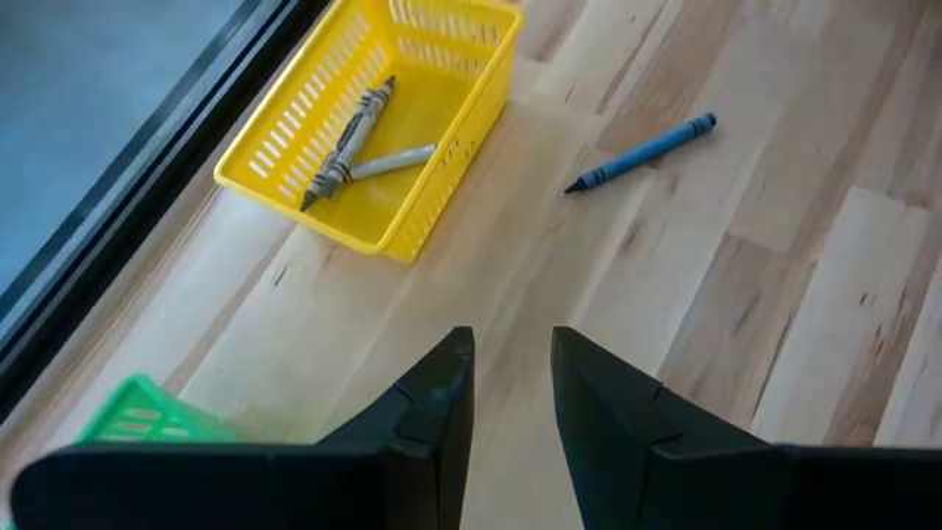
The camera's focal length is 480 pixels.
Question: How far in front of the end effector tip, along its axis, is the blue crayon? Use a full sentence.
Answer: Measured along the approach axis, the fingertips are short of the blue crayon by 173 millimeters.

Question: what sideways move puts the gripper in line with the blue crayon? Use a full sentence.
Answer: Compared with the fingertips, the blue crayon sits off to the side by 81 millimeters right.

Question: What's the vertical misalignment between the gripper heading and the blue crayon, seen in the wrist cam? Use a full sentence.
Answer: To bring the jaws onto the blue crayon vertically in the wrist view, the gripper should travel 26 millimeters up.

